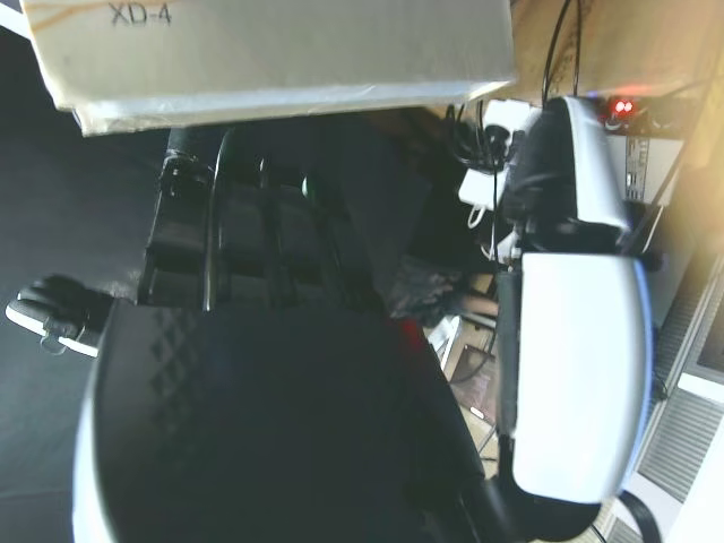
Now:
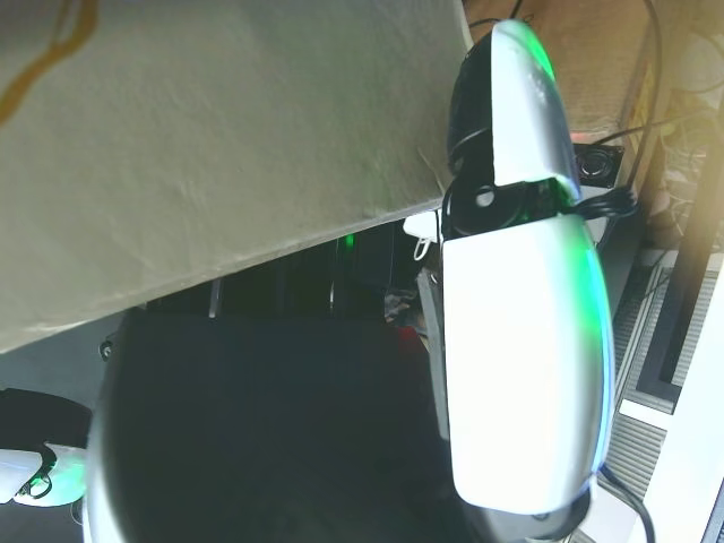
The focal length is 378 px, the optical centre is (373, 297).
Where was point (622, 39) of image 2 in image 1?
out of view
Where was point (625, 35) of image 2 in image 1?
out of view
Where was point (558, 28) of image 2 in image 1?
out of view
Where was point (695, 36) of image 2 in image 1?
out of view
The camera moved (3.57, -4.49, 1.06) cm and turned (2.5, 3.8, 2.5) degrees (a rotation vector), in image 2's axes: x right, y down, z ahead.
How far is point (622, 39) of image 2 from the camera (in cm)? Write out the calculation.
Same point in image 1: out of view, so can't triangulate
Estimated depth ≈ 43.4 cm
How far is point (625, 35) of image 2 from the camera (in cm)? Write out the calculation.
Same point in image 1: out of view, so can't triangulate
Estimated depth ≈ 43.3 cm
